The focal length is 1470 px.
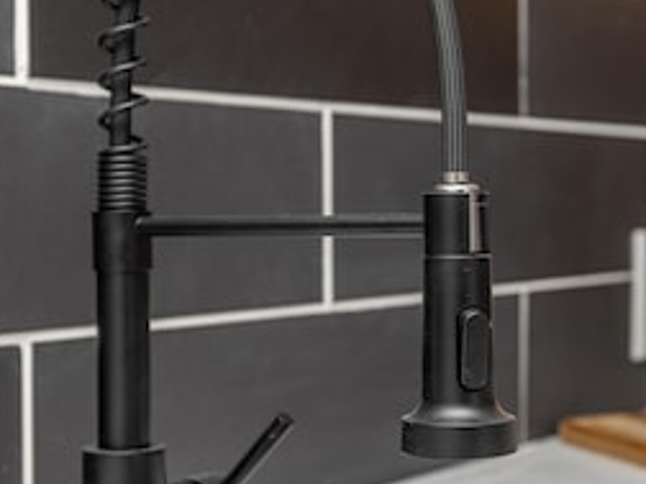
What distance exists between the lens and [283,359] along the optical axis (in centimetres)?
105

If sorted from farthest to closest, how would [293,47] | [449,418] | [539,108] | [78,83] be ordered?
1. [539,108]
2. [293,47]
3. [78,83]
4. [449,418]

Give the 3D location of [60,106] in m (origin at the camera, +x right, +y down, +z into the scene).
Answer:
(-0.15, -0.08, 0.87)

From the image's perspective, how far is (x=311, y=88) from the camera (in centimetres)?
107

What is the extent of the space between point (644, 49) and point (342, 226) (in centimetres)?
90

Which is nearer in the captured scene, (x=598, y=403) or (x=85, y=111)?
(x=85, y=111)

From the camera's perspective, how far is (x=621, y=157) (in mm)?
1469

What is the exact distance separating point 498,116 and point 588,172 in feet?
0.55

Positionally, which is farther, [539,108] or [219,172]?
[539,108]

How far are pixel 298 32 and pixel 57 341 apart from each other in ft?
1.03

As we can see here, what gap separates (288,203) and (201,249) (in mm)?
98

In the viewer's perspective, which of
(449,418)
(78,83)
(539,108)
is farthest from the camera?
(539,108)

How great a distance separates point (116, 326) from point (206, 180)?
27 cm

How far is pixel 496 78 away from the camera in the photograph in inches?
50.6

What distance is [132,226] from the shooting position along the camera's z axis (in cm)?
72

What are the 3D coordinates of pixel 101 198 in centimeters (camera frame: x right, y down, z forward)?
(-11, -2, 73)

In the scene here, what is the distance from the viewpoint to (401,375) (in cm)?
116

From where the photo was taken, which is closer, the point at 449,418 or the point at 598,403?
the point at 449,418

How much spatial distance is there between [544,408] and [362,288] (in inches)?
12.4

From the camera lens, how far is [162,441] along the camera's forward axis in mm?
955

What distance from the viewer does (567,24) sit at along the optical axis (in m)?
1.38

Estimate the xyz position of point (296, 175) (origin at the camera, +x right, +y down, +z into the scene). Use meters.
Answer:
(-0.02, -0.05, 1.06)

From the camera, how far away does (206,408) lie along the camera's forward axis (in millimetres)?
981
